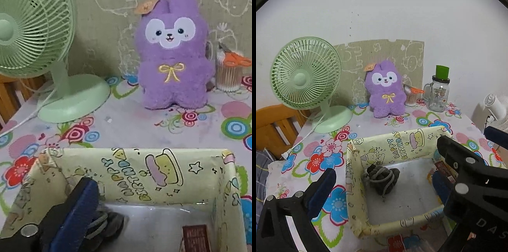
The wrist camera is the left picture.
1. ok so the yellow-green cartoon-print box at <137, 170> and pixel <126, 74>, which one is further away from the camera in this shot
pixel <126, 74>
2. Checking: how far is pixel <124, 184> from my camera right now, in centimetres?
25 centimetres
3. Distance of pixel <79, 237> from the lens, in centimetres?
9 centimetres
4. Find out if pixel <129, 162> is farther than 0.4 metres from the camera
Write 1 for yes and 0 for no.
0
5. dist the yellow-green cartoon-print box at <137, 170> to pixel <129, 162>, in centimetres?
1 centimetre
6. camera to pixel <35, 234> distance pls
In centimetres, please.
8 centimetres
